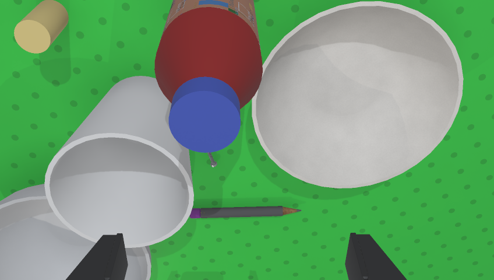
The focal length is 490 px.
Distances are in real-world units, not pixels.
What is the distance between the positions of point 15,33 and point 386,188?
0.33 m

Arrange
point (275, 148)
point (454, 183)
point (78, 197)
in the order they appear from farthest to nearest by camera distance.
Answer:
point (454, 183) > point (275, 148) > point (78, 197)

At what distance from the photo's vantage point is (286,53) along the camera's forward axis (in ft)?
1.15

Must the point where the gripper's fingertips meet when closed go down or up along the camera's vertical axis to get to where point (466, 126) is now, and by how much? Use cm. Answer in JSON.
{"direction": "up", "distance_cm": 4.2}

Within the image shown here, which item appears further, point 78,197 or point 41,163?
point 41,163

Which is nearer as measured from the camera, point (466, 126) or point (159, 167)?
point (159, 167)

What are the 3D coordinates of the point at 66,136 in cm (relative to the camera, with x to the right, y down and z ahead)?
(-15.0, -0.3, 40.2)

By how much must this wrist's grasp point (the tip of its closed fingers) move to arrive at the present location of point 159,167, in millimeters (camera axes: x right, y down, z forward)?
(-66, -9, 244)

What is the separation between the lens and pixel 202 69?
0.21 metres

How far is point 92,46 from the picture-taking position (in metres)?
0.36

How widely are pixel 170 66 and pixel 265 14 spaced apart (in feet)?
0.48

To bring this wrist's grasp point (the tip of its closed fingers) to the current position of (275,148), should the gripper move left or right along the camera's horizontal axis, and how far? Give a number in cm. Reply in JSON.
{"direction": "right", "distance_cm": 2.5}

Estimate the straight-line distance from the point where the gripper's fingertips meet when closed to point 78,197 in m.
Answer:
0.23

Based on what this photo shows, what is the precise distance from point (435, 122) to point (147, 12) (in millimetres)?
228

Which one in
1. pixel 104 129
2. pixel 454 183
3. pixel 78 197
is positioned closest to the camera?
pixel 104 129

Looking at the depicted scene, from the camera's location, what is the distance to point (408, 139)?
0.38 m

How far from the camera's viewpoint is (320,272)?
50.1cm

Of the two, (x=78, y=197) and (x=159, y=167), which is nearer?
(x=78, y=197)

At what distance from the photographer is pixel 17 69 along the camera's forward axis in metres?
0.37

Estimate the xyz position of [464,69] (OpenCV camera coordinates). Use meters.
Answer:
(0.171, -0.055, 0.381)

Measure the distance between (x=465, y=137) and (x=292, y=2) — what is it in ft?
0.64

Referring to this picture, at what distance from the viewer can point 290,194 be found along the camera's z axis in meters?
0.44

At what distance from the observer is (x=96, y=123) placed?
29.6 centimetres

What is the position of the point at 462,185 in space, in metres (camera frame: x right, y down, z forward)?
(0.197, 0.041, 0.444)

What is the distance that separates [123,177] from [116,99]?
0.07 meters

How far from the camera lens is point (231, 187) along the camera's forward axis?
0.44m

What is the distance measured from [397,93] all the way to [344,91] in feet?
0.14
